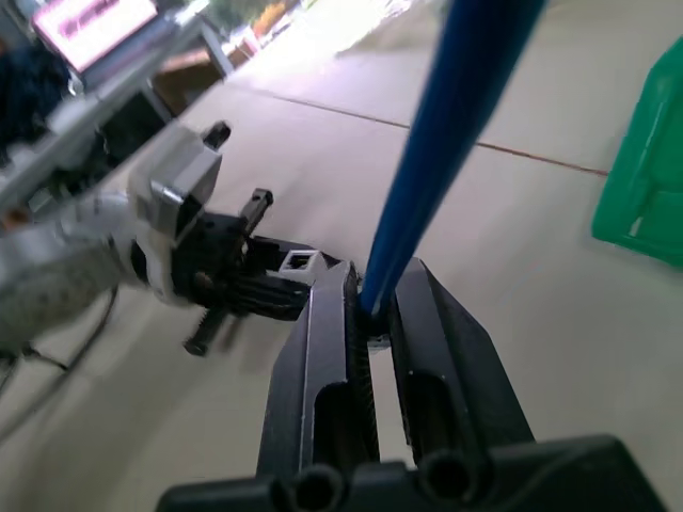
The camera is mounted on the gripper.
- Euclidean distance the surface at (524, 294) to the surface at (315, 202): 18.6 cm.
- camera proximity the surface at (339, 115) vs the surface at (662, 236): The surface at (662, 236).
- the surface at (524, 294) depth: 20.7 cm.
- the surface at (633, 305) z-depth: 18.4 cm.
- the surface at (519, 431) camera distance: 6.1 cm.
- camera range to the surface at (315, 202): 34.3 cm.
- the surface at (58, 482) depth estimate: 28.2 cm.
